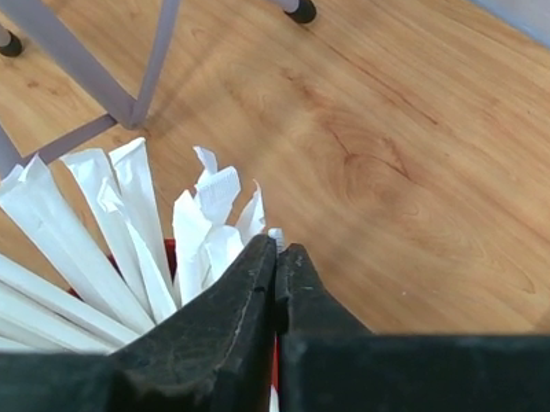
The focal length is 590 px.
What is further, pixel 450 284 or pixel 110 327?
pixel 450 284

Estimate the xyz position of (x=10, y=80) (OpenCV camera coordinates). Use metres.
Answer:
(-0.219, -0.105, 0.493)

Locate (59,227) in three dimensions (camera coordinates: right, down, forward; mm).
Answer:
(-85, 8, 237)

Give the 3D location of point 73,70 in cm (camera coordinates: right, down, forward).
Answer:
(-12.0, -8.1, 35.3)

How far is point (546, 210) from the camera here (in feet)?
1.25

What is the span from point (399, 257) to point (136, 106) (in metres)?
0.21

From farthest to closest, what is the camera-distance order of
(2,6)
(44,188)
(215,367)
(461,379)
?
1. (2,6)
2. (44,188)
3. (215,367)
4. (461,379)

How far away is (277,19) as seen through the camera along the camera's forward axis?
1.514 feet

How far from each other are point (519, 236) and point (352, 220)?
0.11m

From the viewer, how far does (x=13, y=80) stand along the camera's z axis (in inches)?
19.41

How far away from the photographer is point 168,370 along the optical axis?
0.236 ft

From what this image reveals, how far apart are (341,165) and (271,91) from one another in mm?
81

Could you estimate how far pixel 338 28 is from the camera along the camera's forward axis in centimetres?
44.8

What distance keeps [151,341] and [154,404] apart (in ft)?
0.14

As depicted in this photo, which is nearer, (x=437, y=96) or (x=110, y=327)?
(x=110, y=327)

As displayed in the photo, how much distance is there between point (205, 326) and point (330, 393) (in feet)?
0.19

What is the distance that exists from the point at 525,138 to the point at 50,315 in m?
0.32

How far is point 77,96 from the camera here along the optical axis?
47.7 centimetres

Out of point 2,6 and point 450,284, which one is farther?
point 450,284

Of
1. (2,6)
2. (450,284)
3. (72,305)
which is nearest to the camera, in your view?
(72,305)

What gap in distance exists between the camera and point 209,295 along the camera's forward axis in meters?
0.10

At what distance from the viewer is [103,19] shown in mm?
493

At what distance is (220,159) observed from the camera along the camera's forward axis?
1.434ft
